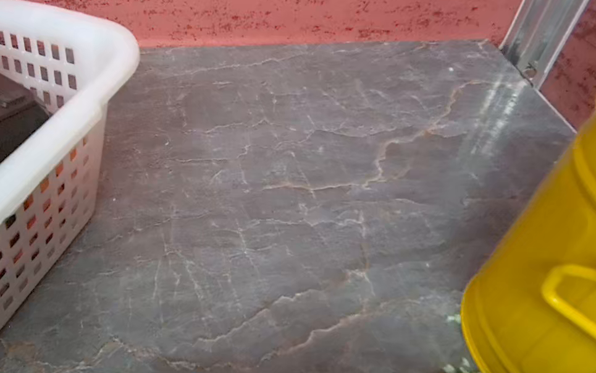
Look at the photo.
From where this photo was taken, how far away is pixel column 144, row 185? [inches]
10.5 inches
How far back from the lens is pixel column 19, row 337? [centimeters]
18.5 centimeters
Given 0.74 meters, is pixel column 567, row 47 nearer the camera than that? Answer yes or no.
yes
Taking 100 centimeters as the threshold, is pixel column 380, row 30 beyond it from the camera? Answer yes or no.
no
